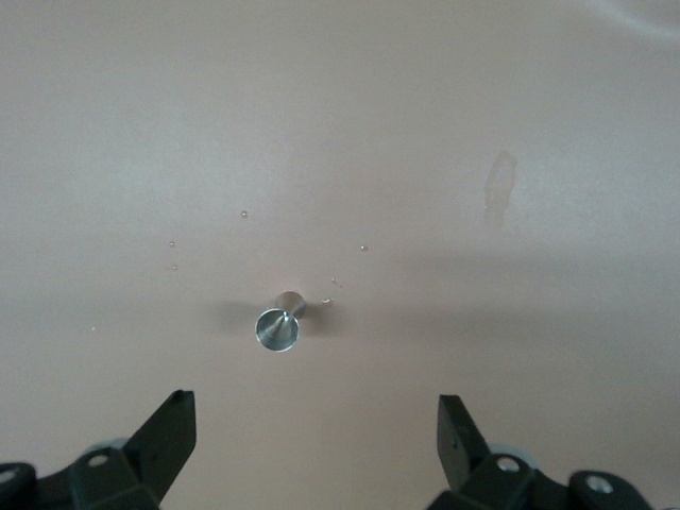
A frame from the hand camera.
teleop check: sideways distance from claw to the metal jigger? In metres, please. 0.062 to the left
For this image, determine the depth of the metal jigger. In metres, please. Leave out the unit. 0.455
